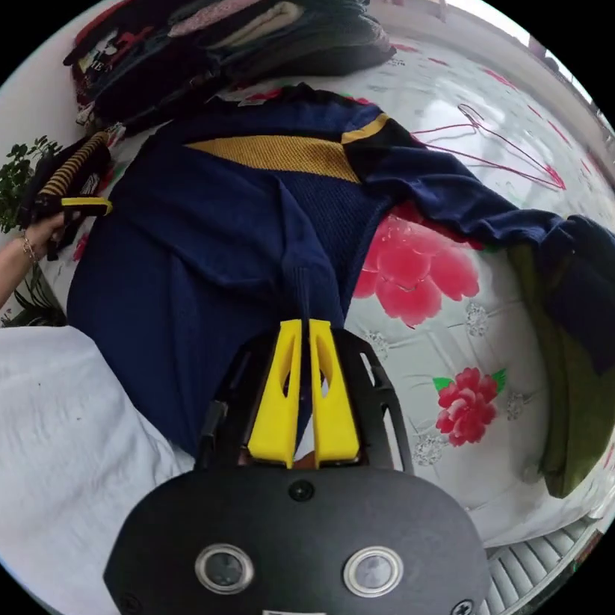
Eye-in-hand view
What is the depth value of the point at (329, 439) in cm?
Answer:
Roughly 5.9 cm.
Determine whether the point at (314, 181) or the point at (435, 273) is closer to the camera.
Answer:
The point at (435, 273).
Guess how far the point at (243, 303) is from the lens. Measure in cm.
Answer:
Roughly 20.0 cm.
